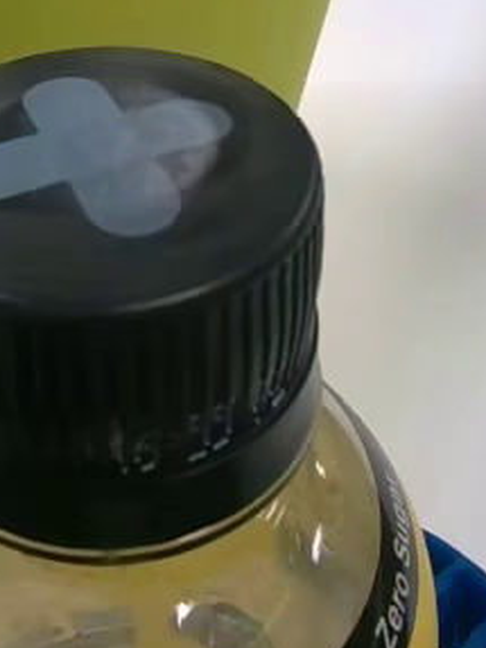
far object the surface at (215, 46) vs the surface at (392, 269) - The surface at (392, 269)
nearer to lens (the surface at (335, 348) / the surface at (453, 95)) - The surface at (335, 348)
range to the surface at (344, 380) - 33.6cm
3D distance between the surface at (335, 348) and the surface at (215, 46) - 14.0cm
